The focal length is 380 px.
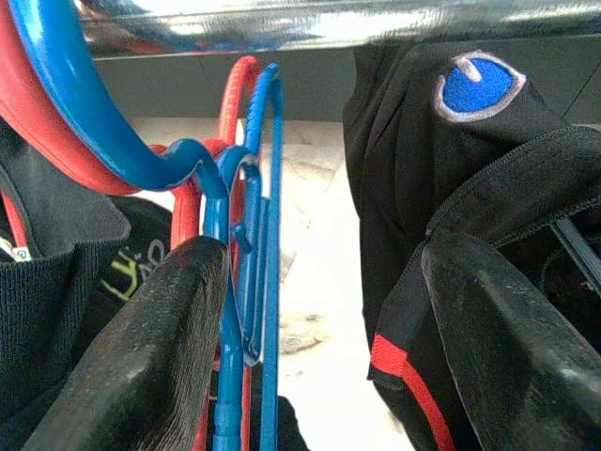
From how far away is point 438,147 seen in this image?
0.541 ft

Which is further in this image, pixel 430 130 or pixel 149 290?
pixel 430 130

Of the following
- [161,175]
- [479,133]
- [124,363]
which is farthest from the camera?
[479,133]

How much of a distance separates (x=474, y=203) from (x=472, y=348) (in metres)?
0.08

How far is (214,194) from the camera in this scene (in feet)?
0.38

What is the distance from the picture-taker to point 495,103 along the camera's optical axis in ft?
0.47

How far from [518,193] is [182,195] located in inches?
4.34

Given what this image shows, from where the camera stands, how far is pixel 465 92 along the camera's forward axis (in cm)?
15.2

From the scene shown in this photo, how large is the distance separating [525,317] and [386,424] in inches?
31.11

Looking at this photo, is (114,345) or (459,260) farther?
(459,260)

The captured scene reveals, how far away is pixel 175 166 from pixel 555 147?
11.3cm

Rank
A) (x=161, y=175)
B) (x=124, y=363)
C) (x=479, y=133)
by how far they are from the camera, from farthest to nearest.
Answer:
(x=479, y=133)
(x=161, y=175)
(x=124, y=363)

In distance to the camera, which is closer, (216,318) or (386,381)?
(216,318)

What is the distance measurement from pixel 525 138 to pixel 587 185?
2.8 centimetres

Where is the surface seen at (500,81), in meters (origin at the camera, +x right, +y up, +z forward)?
(0.075, 0.053, 0.144)

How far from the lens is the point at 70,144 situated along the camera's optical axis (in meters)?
0.07

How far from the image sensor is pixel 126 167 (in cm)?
7.2

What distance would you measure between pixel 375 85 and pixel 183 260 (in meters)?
0.19

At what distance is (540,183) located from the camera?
0.408 ft

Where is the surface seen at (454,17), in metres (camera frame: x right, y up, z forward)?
(0.034, 0.045, 0.083)

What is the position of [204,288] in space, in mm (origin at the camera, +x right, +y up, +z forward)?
(-19, -13, 75)

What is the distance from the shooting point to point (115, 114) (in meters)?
0.07

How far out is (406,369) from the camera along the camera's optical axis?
184 millimetres
